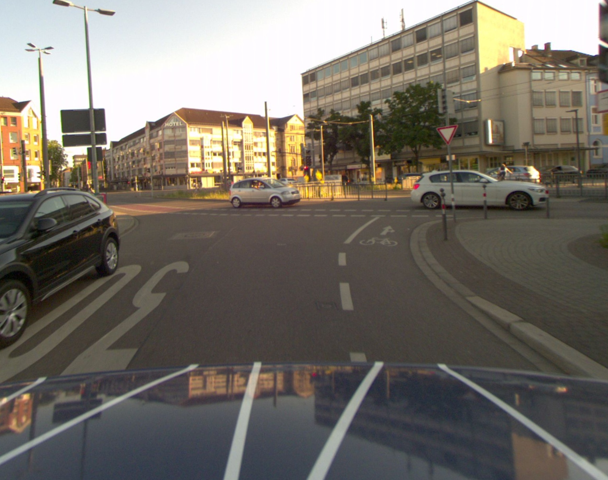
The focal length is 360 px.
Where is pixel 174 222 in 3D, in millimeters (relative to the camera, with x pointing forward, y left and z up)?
(14313, 5361, 689)

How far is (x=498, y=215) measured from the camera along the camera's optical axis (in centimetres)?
1261

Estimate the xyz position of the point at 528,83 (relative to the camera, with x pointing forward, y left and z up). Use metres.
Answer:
(41.31, -24.75, 17.61)

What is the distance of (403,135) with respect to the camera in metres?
42.9

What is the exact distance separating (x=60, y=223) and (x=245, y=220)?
945cm

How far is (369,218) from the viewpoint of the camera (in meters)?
12.9

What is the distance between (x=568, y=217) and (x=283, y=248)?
9.17 meters

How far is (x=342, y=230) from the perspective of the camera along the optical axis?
10424 millimetres

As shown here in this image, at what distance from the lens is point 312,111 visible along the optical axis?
195ft

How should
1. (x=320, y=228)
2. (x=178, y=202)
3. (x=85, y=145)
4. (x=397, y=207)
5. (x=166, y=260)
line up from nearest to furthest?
(x=166, y=260) < (x=320, y=228) < (x=85, y=145) < (x=397, y=207) < (x=178, y=202)

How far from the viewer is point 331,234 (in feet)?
32.3

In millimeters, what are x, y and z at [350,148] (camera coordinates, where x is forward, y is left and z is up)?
(55688, -6912, 14344)

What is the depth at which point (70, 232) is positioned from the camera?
4650 millimetres

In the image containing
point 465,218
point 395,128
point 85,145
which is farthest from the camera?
point 395,128

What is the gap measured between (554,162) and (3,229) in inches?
2026

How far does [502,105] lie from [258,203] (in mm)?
37275

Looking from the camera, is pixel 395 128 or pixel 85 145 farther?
pixel 395 128

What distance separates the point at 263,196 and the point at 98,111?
8.22m

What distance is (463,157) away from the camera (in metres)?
42.6

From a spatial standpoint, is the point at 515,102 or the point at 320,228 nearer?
the point at 320,228

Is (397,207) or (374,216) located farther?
(397,207)

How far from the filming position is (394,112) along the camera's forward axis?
40780mm

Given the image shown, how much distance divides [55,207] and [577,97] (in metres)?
54.3
